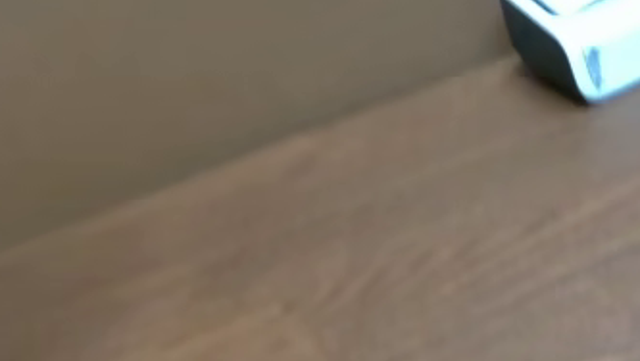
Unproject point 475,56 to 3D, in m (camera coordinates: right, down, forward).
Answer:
(0.152, -0.121, 0.612)

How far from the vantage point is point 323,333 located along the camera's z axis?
14.81 inches

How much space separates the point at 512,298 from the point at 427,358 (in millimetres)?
57

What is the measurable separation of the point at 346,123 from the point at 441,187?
17.7 cm

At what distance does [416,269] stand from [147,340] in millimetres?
196

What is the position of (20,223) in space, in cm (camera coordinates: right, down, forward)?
(-35.4, 5.1, 73.0)

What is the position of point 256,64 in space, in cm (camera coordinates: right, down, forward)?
(-6.3, -11.6, 62.1)

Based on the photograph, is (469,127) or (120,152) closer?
(469,127)

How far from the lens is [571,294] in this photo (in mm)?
327

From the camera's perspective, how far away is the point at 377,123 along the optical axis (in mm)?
588

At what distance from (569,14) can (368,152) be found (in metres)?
0.19

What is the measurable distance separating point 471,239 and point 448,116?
175mm

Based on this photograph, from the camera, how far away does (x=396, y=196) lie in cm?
47.0

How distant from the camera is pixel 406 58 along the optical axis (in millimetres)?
615

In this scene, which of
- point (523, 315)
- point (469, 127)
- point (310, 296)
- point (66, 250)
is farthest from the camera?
point (66, 250)

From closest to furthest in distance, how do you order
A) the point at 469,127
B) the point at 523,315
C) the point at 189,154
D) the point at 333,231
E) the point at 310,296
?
the point at 523,315 < the point at 310,296 < the point at 333,231 < the point at 469,127 < the point at 189,154

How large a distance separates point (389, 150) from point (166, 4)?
0.26 meters

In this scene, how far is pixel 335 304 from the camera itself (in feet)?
1.29

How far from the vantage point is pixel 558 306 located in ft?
1.06

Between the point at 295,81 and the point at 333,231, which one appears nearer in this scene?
the point at 333,231

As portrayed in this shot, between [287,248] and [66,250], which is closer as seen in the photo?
[287,248]

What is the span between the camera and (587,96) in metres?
0.47

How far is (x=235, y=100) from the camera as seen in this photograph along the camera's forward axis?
2.107 ft
